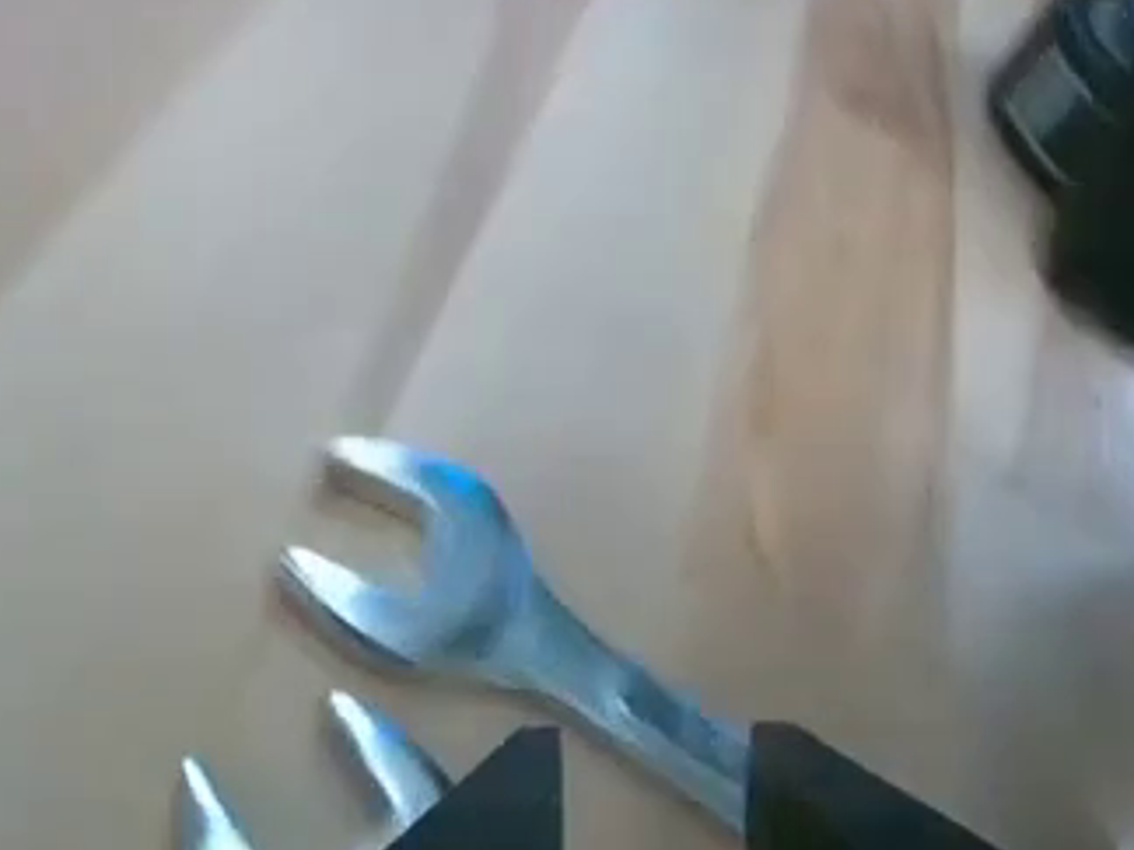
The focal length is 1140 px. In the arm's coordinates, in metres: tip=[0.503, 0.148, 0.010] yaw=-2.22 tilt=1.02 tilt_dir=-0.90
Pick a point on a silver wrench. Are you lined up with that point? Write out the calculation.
Silver wrench: at (484, 627)
Where the gripper would land, going straight down: (616, 845)
Offset right in the picture ≈ -0.017 m
Offset up in the picture ≈ 0.022 m
Picture right, in the arm's axes = (cos(yaw), sin(yaw)) = (cos(-2.22), sin(-2.22)) = (-0.605, -0.797)
Picture up, in the arm's axes = (-sin(yaw), cos(yaw)) = (0.797, -0.605)
Move = offset right · picture right + offset up · picture up = -0.017 · (-0.605, -0.797) + 0.022 · (0.797, -0.605) = (0.028, 0.000) m
Goal = tip + move = (0.503, 0.148) + (0.028, 0.000) = (0.531, 0.148) m
Length of the move = √(0.028² + 0.000²) = 0.028 m
Lined up (within 0.02 m)? 0.028 ≥ 0.02, so no
